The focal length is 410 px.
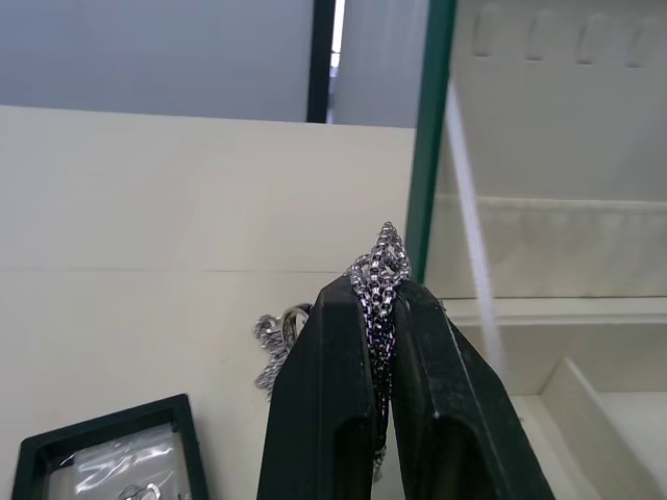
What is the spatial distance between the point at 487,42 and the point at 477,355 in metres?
0.171

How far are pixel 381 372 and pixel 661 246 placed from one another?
24.3 cm

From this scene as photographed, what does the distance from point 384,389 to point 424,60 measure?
0.107 meters

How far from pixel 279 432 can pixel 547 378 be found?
8.64 inches

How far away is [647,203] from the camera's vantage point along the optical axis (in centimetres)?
22.6

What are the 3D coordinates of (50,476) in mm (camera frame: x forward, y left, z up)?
(183, 126, -101)

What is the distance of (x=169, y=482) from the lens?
0.184 m

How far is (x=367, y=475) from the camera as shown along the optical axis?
0.063m

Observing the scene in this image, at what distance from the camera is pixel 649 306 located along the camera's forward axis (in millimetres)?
231

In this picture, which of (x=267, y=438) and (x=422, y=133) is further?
(x=422, y=133)

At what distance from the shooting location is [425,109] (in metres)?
0.139

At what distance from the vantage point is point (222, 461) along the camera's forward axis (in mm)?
192

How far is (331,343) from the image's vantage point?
0.225 feet

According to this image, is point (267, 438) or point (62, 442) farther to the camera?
point (62, 442)

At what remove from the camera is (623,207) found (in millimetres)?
225

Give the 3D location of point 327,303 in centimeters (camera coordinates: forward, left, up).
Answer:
(7.7, 0.1, -1.0)

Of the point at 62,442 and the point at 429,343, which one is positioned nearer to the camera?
the point at 429,343
